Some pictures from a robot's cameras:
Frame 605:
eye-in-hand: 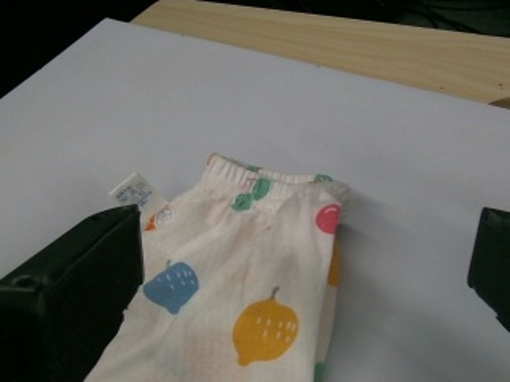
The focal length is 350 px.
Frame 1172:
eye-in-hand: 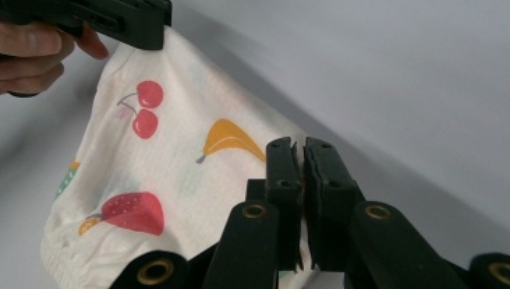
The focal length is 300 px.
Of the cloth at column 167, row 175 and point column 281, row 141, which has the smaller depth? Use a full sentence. Between the cloth at column 167, row 175 and point column 281, row 141, the one more in the foreground is point column 281, row 141.
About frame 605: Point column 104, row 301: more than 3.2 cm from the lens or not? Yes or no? Yes.
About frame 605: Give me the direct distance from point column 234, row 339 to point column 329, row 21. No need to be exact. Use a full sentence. The segment joining point column 234, row 339 and point column 329, row 21 has a length of 34 cm.
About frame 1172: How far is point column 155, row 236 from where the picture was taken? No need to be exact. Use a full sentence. Point column 155, row 236 appears at a camera distance of 13 cm.
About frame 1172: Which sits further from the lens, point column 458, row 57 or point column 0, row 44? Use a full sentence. Given point column 0, row 44 and point column 458, row 57, the farther one from the lens is point column 0, row 44.
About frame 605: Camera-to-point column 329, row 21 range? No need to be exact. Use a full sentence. Along the camera's viewing axis, point column 329, row 21 is 37 cm out.
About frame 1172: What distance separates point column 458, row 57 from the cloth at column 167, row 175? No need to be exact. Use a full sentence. The straight-line distance between point column 458, row 57 and the cloth at column 167, row 175 is 14 cm.
